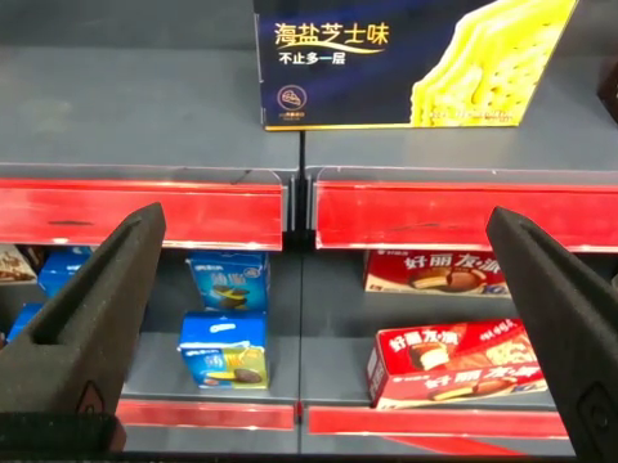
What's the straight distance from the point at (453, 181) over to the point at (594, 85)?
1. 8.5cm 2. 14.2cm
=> 2
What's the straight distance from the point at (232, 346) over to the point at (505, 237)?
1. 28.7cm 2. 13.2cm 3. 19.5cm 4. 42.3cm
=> 4
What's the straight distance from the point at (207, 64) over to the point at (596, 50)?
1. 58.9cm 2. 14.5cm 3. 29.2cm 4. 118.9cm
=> 3
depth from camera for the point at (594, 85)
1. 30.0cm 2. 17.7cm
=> 1
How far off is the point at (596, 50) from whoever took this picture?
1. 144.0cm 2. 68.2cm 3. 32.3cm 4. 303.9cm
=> 3
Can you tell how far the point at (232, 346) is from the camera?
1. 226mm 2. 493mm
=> 2
